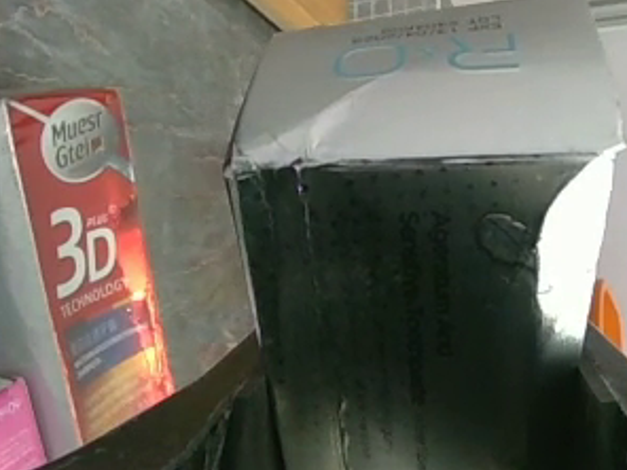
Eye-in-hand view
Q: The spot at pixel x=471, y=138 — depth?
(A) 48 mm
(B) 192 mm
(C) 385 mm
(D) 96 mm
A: D
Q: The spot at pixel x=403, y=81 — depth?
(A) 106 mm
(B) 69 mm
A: A
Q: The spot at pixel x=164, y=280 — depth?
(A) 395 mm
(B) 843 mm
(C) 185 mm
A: A
